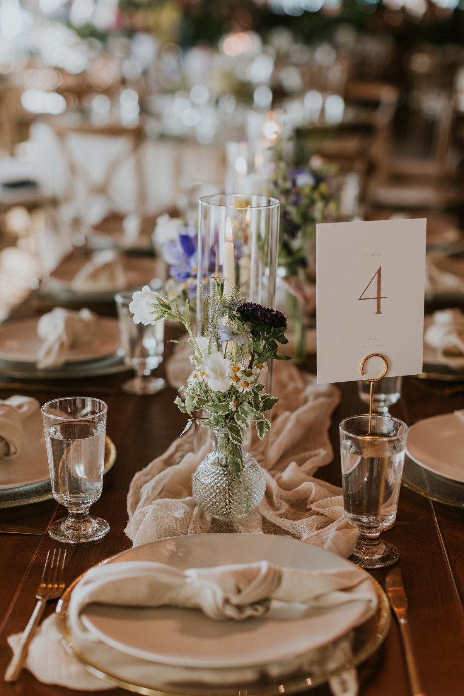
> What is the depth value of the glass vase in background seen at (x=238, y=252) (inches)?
56.3 in
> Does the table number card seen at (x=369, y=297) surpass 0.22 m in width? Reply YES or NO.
NO
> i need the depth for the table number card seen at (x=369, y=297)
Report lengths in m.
1.232 m
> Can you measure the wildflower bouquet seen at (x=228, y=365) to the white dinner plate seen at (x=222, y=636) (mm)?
281 mm
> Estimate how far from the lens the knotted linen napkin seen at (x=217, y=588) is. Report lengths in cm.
103.9 cm
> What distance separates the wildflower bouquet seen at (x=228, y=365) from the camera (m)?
1.168 m
